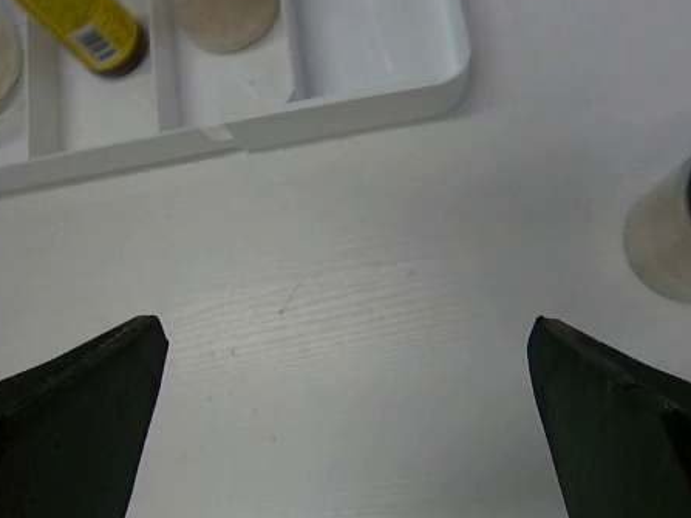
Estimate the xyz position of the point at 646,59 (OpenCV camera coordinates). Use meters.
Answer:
(0.167, -0.111, 0.334)

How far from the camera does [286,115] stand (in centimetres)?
32.1

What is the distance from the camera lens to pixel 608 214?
323 millimetres

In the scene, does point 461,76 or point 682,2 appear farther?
point 682,2

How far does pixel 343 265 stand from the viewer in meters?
0.340

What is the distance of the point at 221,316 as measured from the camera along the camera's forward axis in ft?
1.133

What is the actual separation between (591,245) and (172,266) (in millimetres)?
234

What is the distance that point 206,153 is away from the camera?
1.195ft

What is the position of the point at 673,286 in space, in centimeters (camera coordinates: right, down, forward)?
(15.7, 1.3, 29.1)

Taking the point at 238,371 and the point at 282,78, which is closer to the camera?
the point at 238,371

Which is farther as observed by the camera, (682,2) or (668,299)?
(682,2)

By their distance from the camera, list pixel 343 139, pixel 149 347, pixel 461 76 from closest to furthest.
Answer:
pixel 149 347 < pixel 461 76 < pixel 343 139

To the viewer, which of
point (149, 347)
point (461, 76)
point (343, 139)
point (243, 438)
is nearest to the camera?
point (149, 347)

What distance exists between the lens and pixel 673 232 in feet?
0.830

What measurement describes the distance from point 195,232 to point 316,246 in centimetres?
7.3

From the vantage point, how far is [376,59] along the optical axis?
0.357 metres

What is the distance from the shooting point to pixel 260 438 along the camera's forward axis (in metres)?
0.330

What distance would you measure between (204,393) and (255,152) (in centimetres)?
14.2

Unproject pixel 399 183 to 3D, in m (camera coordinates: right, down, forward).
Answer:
(0.030, -0.043, 0.343)

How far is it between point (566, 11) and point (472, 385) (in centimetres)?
21.9

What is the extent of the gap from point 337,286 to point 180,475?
0.440 feet

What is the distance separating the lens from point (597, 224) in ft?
1.060

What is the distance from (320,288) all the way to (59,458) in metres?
0.243
